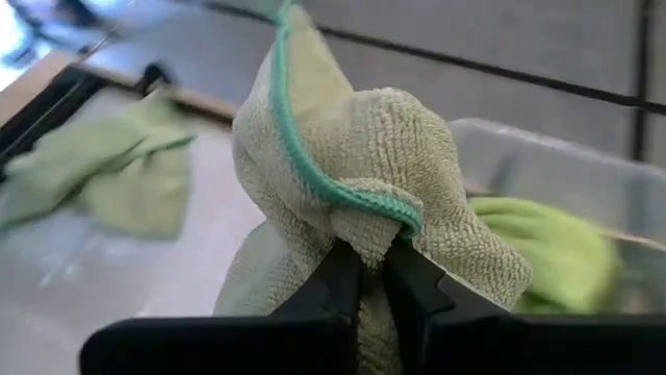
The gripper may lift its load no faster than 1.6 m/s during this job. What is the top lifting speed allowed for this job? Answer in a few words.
1.6 m/s

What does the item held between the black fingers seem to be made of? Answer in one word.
Fabric

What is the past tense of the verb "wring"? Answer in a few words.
It is "wrung".

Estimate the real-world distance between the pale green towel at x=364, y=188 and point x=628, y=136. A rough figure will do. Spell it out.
Two hundred thirty-two centimetres

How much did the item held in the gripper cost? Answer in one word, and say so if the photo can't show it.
Unknown

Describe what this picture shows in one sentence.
A black gripper holds a bunched pale green towel with a teal edge, with another pale green cloth on a white surface to the left and a brighter green cloth by a clear plastic bin to the right.

